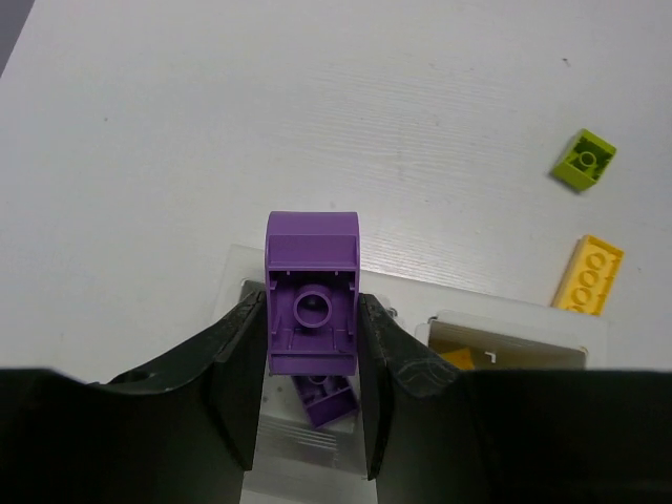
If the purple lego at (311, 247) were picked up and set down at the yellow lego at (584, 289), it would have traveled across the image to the right.
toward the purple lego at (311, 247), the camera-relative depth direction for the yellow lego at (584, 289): closer
